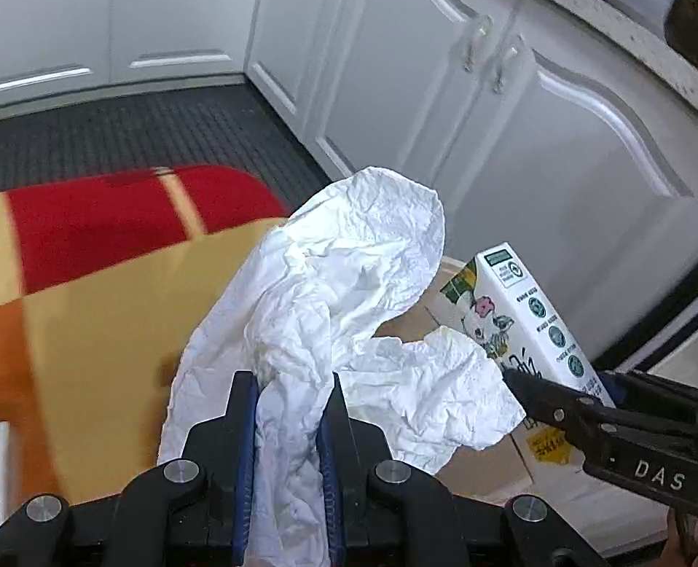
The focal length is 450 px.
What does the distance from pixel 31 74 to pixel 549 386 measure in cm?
146.5

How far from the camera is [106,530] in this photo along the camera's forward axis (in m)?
0.06

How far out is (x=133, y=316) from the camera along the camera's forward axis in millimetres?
254

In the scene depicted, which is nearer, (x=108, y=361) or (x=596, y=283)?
(x=108, y=361)

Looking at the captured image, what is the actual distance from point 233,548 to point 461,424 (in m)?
0.10

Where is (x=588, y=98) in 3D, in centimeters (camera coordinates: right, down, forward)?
(35.3, -25.9, 54.1)

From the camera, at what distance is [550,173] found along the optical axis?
63.6cm

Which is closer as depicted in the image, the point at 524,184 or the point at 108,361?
the point at 108,361

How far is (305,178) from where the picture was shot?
1.22 m

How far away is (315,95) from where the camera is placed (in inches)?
43.80

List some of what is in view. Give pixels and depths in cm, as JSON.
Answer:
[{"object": "crumpled white paper", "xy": [333, 306], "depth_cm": 12.8}, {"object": "table", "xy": [87, 270], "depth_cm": 26.2}]

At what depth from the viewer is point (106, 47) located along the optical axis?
1071 mm

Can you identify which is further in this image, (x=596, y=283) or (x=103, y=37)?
(x=103, y=37)

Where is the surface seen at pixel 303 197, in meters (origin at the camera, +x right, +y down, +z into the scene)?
(-0.119, -0.230, 1.174)

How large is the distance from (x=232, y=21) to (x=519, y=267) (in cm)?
140.4

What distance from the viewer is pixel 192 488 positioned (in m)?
0.07

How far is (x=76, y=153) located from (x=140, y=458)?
3.734 feet

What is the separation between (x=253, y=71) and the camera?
4.467ft
